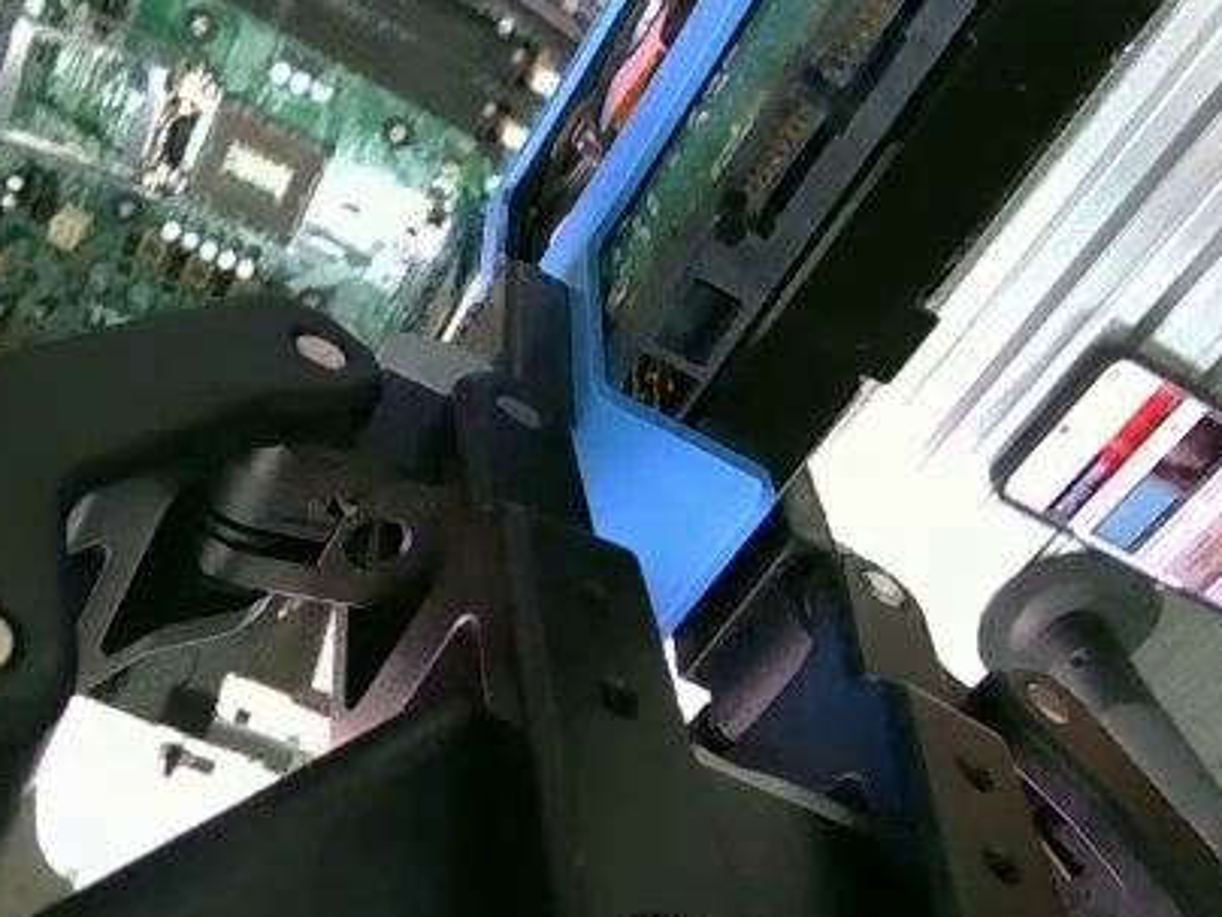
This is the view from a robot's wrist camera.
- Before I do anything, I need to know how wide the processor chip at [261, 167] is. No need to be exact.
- 4 centimetres
